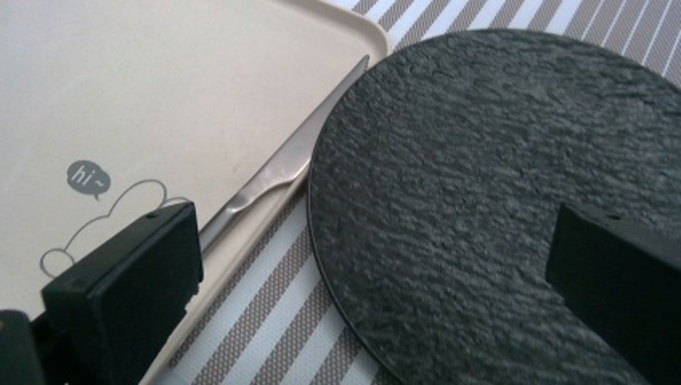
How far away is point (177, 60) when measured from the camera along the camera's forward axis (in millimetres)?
241

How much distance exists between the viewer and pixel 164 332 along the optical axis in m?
0.073

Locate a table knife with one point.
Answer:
[278, 180]

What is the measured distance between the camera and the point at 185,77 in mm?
235

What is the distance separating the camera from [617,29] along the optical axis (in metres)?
0.231

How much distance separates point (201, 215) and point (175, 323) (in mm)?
123

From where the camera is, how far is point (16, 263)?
0.612ft

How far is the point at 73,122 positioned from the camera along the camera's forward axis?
22.4cm

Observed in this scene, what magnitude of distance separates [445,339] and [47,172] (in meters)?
0.242

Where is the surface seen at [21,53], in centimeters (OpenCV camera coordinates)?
(-22.9, -10.0, 25.1)

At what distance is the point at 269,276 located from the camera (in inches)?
7.10

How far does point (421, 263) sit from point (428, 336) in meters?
0.030

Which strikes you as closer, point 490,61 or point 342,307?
point 342,307

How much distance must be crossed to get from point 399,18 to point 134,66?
0.618ft

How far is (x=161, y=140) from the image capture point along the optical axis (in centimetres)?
21.5

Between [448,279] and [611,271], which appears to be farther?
[448,279]

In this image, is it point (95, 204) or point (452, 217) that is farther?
point (95, 204)

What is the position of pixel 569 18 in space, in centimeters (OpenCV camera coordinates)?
(15.7, -11.9, 23.7)
